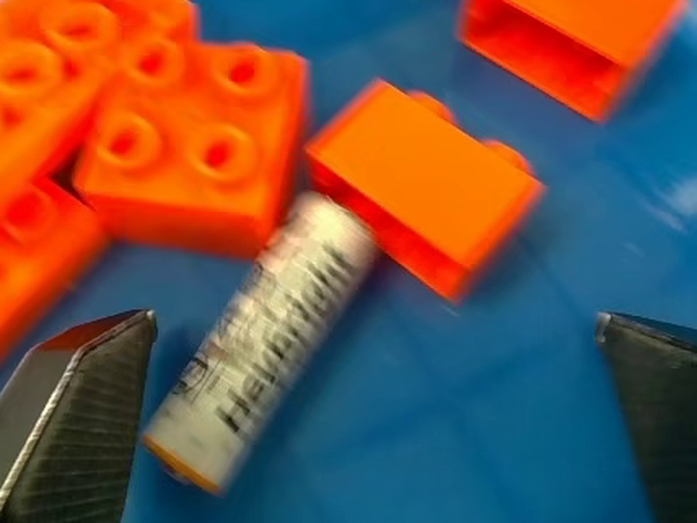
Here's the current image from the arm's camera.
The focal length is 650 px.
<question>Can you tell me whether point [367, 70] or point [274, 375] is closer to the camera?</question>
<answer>point [274, 375]</answer>
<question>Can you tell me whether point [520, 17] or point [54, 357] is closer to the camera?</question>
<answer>point [54, 357]</answer>
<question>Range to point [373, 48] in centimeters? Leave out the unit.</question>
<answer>13.0</answer>
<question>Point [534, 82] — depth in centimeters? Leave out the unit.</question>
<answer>12.5</answer>
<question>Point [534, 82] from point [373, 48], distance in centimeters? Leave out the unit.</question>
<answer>3.1</answer>
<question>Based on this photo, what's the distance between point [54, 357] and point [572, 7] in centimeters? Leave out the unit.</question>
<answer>10.0</answer>
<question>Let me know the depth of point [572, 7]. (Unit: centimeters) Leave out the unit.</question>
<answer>11.5</answer>
